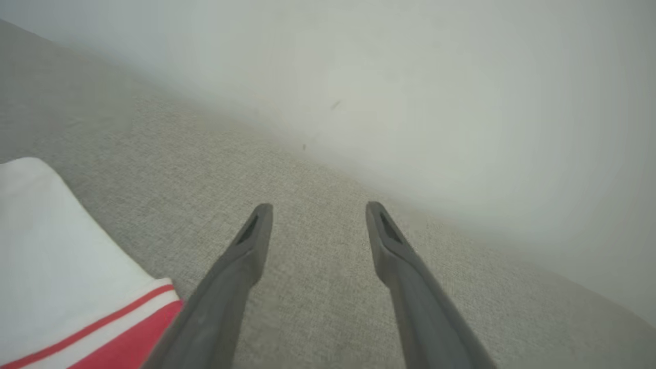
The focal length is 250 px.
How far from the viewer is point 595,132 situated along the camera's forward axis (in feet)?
0.88

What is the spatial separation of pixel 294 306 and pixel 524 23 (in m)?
0.33

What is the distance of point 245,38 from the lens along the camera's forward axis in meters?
0.34

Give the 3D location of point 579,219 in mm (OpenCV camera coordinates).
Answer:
(344, 21, 332)

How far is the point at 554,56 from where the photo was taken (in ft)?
0.80

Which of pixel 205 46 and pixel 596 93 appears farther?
pixel 205 46

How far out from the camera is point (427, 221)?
0.24 metres

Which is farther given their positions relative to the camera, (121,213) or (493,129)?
(493,129)

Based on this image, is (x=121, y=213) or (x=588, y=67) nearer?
(x=121, y=213)

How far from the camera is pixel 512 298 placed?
19.6 cm

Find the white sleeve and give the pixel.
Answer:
[51,257]

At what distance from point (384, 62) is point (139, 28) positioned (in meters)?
0.39

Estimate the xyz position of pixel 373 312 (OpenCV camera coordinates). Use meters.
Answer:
(0.028, 0.068, 0.156)

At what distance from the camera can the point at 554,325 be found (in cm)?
18.8

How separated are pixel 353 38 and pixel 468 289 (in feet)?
0.97

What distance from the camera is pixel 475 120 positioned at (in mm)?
305

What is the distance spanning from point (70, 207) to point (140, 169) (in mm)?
50

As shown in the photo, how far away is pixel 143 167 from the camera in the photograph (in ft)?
0.61
